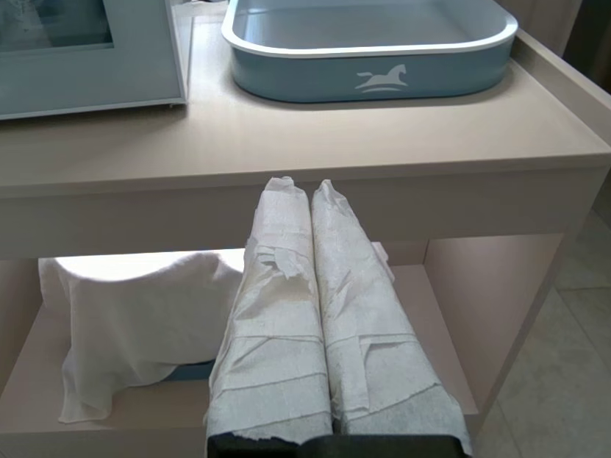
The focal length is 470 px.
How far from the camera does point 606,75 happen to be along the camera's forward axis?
2.289m

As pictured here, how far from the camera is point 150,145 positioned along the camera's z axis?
0.473 m

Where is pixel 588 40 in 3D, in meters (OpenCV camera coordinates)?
(1.247, -0.837, 2.224)

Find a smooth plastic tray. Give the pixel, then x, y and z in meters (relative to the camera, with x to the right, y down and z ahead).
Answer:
(367, 69), at (0.065, -0.170, 0.519)

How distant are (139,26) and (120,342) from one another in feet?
1.586

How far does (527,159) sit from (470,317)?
1.370ft

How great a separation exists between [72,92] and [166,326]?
38.4 cm

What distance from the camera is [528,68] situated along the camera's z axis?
59.0 centimetres

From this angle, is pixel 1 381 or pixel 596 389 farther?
pixel 596 389

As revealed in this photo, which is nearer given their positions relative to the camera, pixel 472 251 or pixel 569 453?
pixel 472 251

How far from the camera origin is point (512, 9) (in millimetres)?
1051

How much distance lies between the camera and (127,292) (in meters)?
0.689

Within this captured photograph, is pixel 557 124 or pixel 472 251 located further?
pixel 472 251

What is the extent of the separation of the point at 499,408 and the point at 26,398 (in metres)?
1.090

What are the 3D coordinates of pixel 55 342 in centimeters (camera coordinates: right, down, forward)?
(-47.8, 21.6, 87.0)

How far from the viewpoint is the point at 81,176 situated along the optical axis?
1.422 feet

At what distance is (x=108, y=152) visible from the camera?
1.523ft

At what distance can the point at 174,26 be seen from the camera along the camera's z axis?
47.1 centimetres
